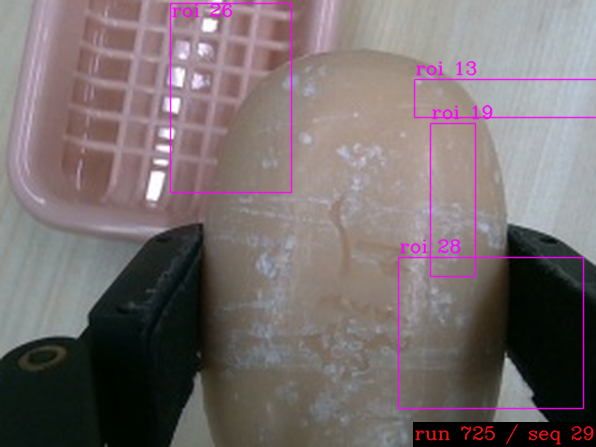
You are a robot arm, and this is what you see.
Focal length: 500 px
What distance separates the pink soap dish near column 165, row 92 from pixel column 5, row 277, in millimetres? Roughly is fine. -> 84
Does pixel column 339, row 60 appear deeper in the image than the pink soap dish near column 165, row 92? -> No
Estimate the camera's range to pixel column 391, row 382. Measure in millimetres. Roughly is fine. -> 75
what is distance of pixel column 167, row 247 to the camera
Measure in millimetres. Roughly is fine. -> 86
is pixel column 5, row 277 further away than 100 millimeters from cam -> Yes
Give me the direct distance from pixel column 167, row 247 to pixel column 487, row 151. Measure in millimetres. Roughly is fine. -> 58
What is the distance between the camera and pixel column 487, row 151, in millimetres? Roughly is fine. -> 87
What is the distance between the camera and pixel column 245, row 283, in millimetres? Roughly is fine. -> 80
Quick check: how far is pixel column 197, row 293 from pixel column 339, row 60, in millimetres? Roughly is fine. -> 48
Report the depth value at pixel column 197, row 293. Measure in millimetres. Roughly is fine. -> 86
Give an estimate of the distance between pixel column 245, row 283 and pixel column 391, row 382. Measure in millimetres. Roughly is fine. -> 27
